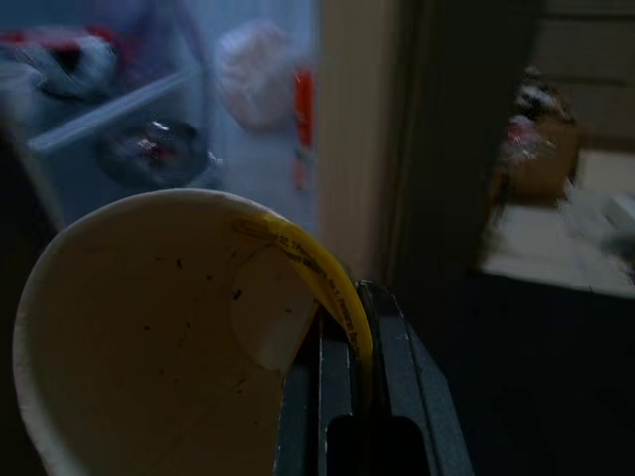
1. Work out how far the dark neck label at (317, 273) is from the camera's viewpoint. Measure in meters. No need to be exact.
The camera can't see the dark neck label from here.
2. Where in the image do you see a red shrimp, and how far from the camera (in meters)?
I don't see any red shrimp in this image.
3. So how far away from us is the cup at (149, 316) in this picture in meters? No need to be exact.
0.12m
